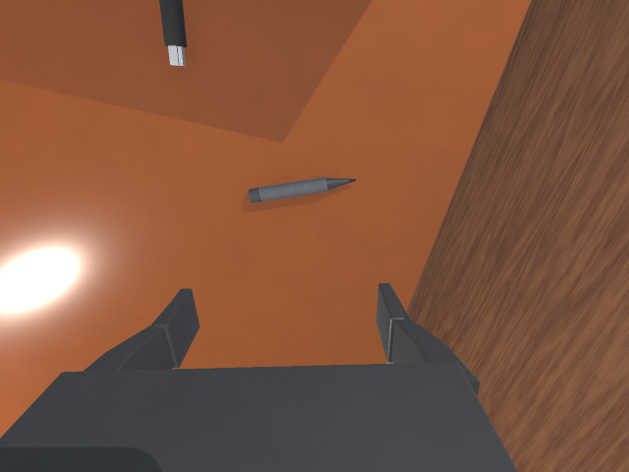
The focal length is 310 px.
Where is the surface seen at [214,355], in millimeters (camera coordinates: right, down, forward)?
(-137, 164, 430)

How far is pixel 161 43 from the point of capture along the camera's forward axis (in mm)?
286

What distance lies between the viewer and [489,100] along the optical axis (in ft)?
1.006

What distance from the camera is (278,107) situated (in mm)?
308

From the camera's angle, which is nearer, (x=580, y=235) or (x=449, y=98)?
(x=449, y=98)

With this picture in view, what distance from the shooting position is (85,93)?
0.302 m

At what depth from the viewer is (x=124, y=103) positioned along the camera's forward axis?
30.6cm

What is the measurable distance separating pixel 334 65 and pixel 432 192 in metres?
0.165

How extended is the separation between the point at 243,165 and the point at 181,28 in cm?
12.8

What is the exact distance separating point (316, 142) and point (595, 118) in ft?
1.935

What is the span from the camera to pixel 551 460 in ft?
1.749

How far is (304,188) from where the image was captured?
32.4 cm

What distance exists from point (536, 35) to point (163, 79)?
923mm

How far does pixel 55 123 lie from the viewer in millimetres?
312

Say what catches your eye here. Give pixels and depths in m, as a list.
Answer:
- plug (174, 29): 0.271 m
- marker (296, 189): 0.324 m

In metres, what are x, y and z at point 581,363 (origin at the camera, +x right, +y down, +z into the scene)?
(0.441, 0.210, 0.515)
